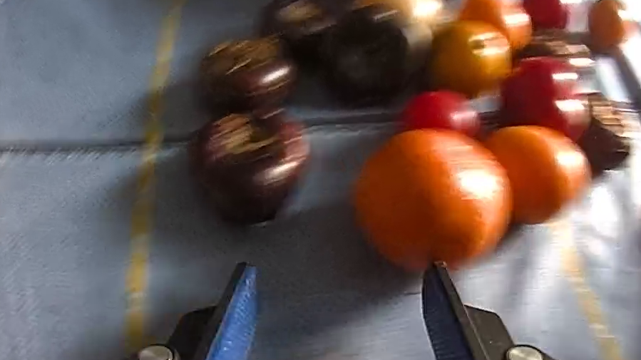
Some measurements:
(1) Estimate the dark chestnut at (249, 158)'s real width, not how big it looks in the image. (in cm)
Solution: It measures about 4 centimetres.
